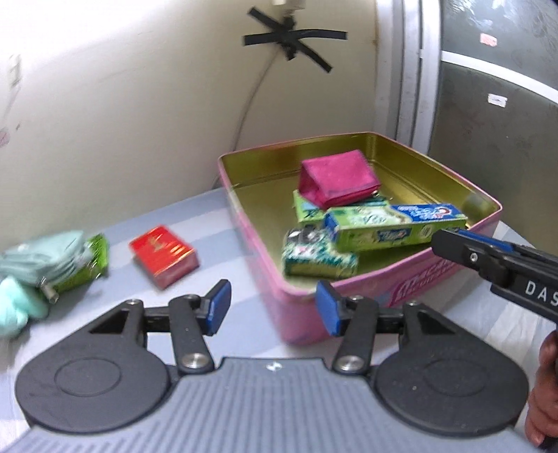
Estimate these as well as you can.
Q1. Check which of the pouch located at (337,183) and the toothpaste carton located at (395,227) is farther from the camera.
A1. pouch

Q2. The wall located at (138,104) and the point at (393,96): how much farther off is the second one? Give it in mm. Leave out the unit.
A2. 210

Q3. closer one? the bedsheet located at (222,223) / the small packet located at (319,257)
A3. small packet

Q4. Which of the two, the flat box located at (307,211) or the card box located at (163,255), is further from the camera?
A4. flat box

